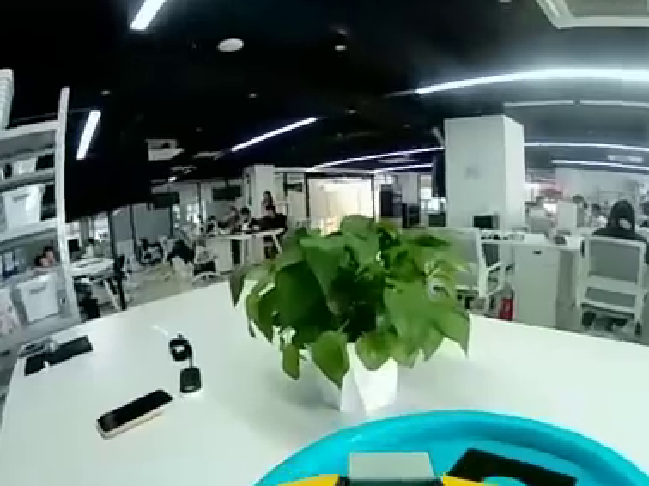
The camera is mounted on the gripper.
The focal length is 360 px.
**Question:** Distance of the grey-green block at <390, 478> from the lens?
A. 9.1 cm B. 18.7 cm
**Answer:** A. 9.1 cm

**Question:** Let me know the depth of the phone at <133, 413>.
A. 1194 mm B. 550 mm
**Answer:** B. 550 mm

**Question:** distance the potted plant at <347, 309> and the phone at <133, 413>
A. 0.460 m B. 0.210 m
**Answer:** A. 0.460 m

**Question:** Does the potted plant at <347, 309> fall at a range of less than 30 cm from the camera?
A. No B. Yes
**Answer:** A. No

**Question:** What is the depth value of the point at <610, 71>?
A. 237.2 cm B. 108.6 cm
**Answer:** A. 237.2 cm

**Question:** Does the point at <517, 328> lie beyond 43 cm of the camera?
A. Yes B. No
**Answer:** A. Yes

